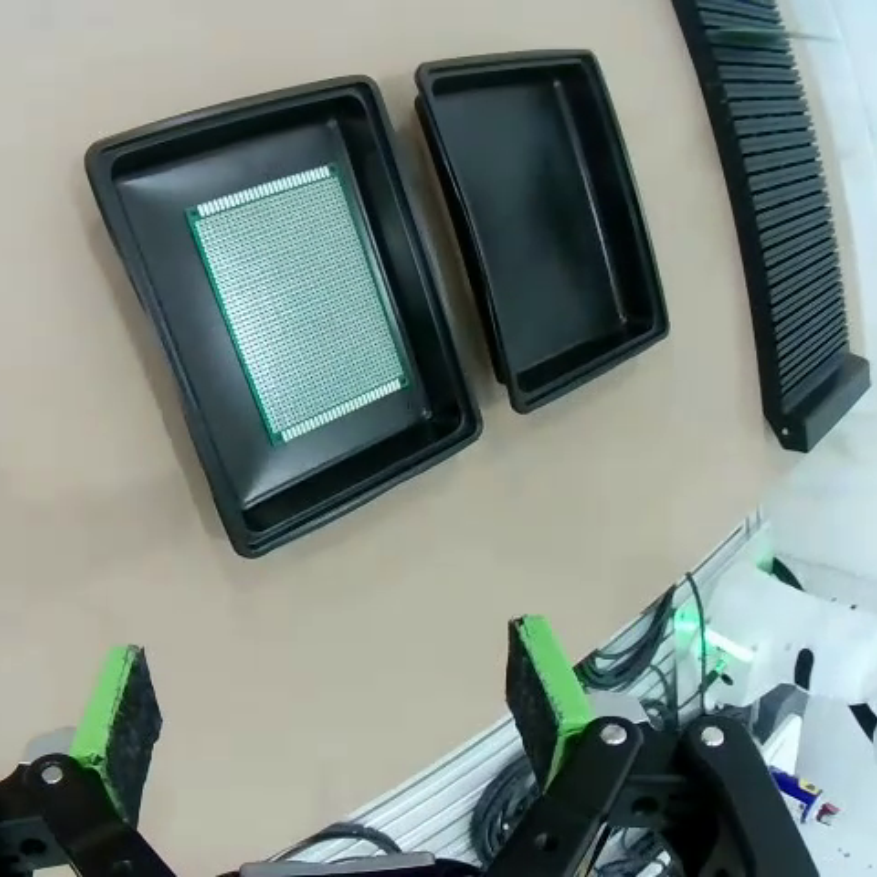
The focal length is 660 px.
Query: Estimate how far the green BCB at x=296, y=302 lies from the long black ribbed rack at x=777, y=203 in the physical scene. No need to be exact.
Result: ~44 centimeters
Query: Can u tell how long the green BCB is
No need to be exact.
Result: ~12 centimeters
